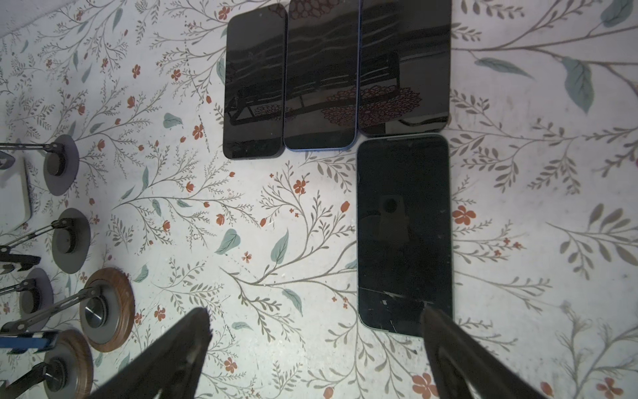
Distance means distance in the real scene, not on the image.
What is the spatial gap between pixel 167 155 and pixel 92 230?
16.0 cm

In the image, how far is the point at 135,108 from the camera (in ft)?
0.985

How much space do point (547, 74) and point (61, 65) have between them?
0.629 meters

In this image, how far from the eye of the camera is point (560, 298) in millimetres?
153

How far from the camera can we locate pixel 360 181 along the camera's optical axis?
195 mm

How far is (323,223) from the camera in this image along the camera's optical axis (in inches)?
8.22

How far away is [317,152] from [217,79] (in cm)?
15.3

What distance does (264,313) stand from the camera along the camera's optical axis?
221 millimetres

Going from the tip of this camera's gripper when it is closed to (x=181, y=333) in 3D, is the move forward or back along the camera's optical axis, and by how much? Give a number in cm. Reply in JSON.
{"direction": "back", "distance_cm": 1.8}

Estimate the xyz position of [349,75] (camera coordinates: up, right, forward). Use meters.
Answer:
(0.102, 0.031, 0.204)

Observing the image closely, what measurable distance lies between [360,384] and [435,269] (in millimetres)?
112

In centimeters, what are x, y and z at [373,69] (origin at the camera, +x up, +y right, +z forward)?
(10.4, 5.1, 19.8)

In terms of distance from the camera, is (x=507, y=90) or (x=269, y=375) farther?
(x=269, y=375)

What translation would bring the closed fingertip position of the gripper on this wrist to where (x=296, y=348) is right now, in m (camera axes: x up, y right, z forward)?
(-0.083, -0.019, 0.113)

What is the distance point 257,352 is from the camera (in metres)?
0.220

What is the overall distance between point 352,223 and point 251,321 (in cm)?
13.8

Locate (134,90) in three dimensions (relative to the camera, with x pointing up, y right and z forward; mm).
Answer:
(133, -249, 303)

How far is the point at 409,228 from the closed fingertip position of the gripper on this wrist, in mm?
117

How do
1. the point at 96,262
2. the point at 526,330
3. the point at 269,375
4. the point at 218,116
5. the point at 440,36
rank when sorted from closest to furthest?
the point at 526,330, the point at 440,36, the point at 269,375, the point at 218,116, the point at 96,262

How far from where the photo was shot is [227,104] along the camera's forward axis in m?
0.245

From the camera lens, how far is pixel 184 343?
7.8 cm

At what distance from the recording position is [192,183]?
0.261m

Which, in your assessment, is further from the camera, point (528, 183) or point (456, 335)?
point (528, 183)

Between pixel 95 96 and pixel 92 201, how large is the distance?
0.146 m

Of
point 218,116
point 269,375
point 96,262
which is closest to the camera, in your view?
point 269,375

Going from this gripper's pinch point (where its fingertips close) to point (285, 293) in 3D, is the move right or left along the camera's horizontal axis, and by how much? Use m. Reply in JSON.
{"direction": "left", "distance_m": 0.030}

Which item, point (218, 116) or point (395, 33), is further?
point (218, 116)
